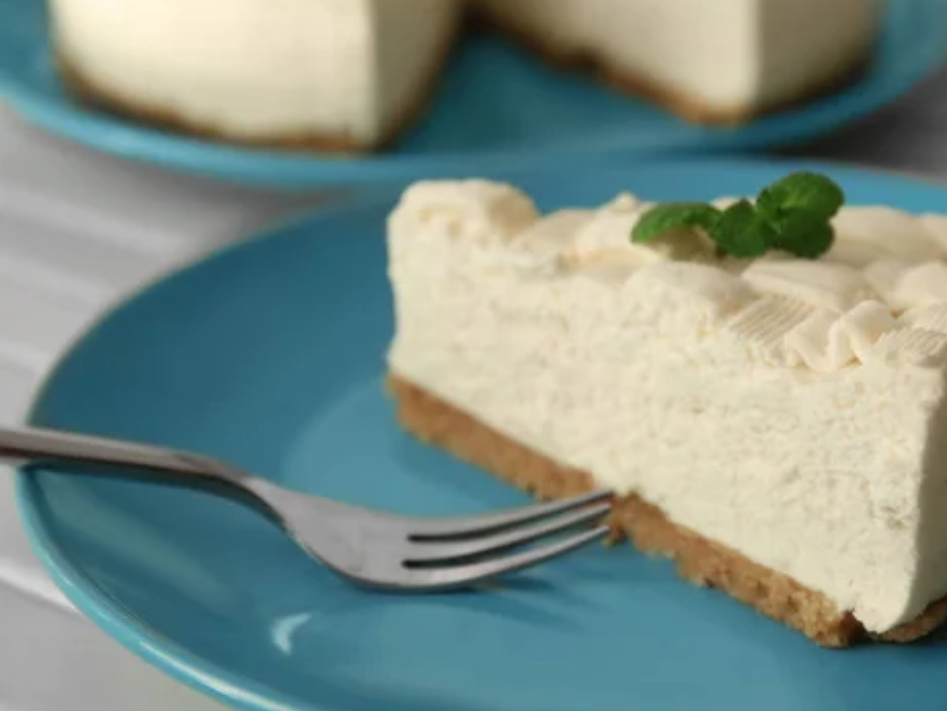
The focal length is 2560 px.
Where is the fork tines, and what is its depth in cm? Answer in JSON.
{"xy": [502, 537], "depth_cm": 38.7}
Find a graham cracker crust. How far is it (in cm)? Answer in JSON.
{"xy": [676, 537], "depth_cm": 39.8}
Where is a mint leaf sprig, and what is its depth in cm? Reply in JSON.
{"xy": [759, 218], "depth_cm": 39.7}
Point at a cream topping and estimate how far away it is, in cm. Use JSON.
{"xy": [781, 286], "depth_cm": 38.6}
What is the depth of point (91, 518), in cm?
37.9
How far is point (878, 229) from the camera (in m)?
0.409
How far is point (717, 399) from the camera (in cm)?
38.5
